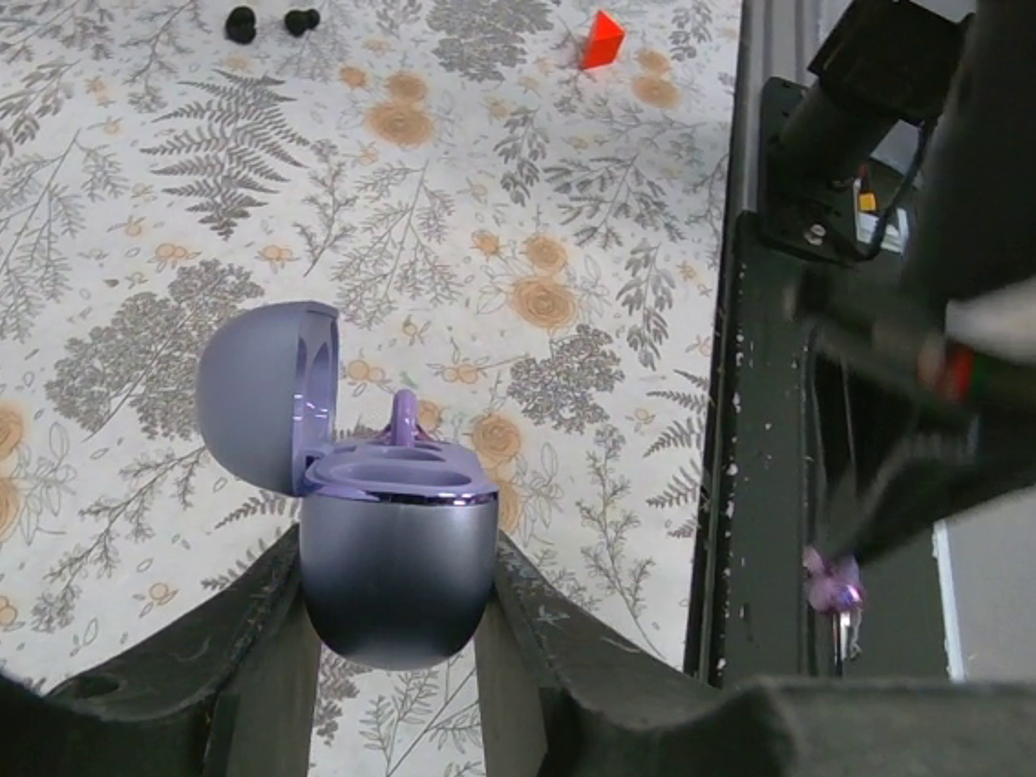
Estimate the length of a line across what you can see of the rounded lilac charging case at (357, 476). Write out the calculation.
Physical size ≈ 5.3 cm
Edges: (257, 308), (459, 648)
Size in pixels = √((459 - 257)² + (648 - 308)²) = 395 px
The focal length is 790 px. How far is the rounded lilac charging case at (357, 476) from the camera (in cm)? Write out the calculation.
Distance from the camera = focal length × physical size / size in pixels = 790 × 5.3 / 395 = 10.6 cm
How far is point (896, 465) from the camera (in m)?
0.23
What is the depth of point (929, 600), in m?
0.41
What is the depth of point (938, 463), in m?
0.21
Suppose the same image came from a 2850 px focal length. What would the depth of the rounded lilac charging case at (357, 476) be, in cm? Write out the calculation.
Distance from the camera = focal length × physical size / size in pixels = 2850 × 5.3 / 395 = 38.2 cm
